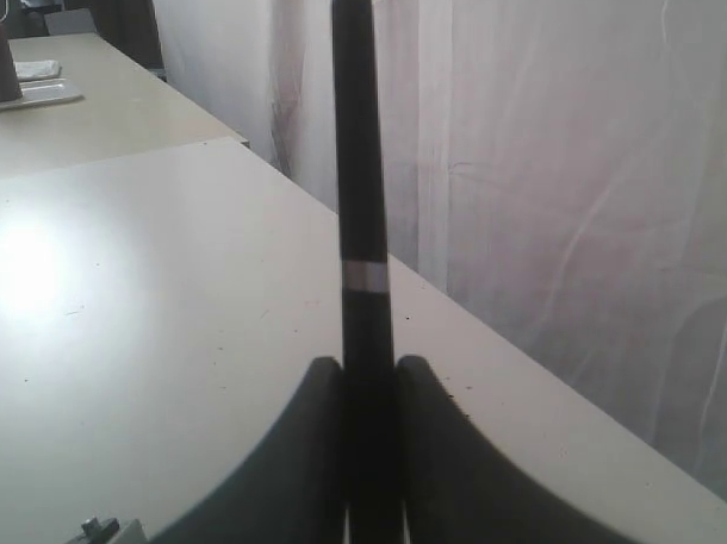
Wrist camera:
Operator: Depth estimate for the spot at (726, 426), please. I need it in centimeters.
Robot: 44.9 centimeters
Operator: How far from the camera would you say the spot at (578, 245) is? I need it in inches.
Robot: 20.8 inches
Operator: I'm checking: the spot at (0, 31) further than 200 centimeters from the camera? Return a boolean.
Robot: false
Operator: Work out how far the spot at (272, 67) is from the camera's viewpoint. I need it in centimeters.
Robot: 107.8 centimeters
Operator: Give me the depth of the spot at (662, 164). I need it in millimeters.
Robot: 434 millimeters
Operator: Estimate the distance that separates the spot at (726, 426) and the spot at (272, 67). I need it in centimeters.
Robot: 91.4 centimeters
